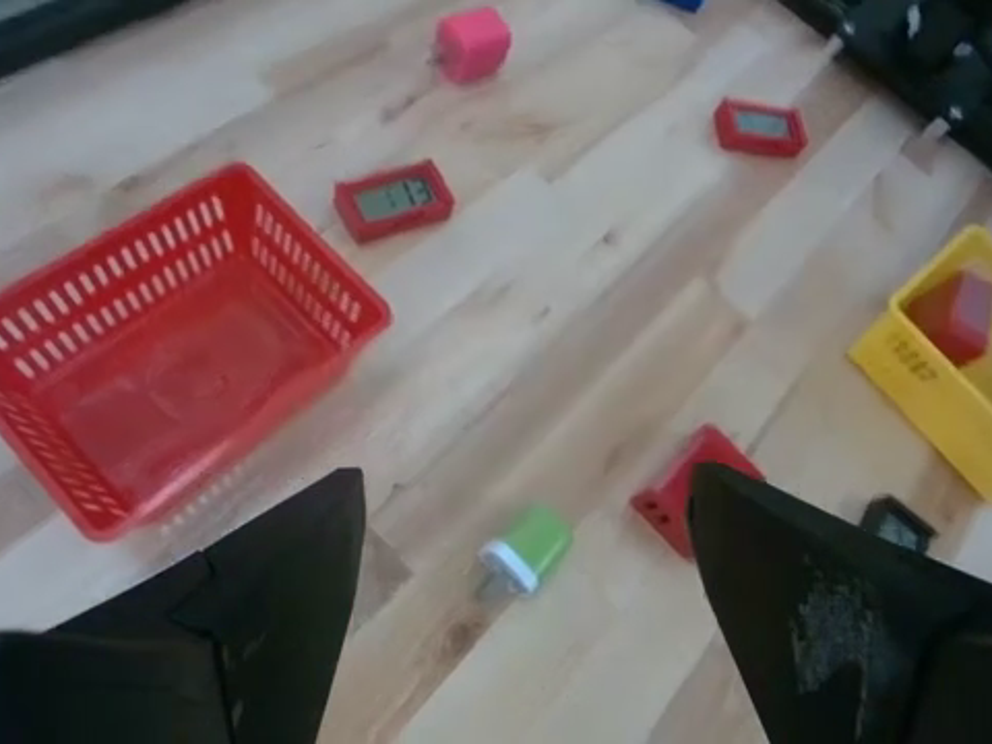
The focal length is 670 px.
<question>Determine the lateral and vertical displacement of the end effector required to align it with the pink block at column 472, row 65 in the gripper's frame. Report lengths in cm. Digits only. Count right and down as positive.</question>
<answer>[-1.3, -10.0]</answer>
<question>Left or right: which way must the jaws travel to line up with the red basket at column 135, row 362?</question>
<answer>left</answer>
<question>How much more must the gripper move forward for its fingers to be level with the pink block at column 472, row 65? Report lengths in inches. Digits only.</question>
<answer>15.4</answer>
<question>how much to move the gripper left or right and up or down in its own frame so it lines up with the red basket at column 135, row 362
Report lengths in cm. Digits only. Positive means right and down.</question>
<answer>[-17.8, 4.9]</answer>
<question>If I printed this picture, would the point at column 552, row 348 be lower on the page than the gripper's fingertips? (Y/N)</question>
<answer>N</answer>
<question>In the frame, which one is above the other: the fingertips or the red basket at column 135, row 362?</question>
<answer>the red basket at column 135, row 362</answer>
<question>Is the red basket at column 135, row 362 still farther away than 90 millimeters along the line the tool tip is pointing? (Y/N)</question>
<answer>Y</answer>
